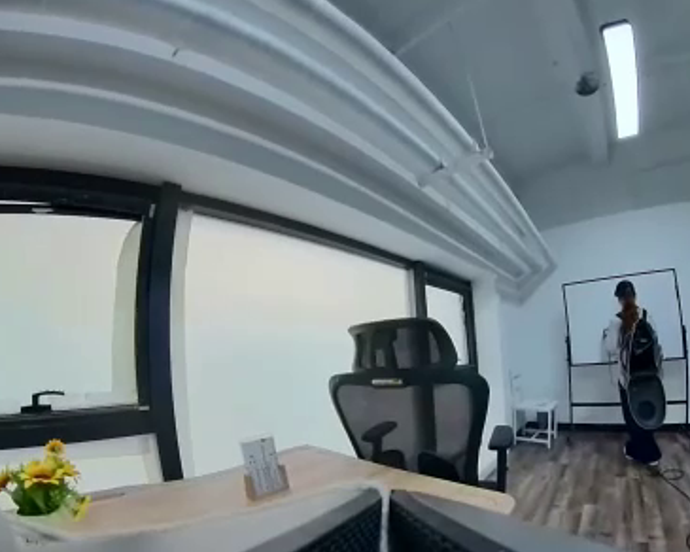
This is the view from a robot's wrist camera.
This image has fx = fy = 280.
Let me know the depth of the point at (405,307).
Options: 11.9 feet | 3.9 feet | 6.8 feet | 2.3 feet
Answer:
6.8 feet
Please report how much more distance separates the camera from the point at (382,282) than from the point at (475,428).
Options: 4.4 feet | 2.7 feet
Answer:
4.4 feet
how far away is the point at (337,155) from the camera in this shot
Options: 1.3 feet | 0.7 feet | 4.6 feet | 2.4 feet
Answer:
4.6 feet
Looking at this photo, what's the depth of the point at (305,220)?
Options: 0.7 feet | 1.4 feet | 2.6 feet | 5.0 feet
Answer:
5.0 feet
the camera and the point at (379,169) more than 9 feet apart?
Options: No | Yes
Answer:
No
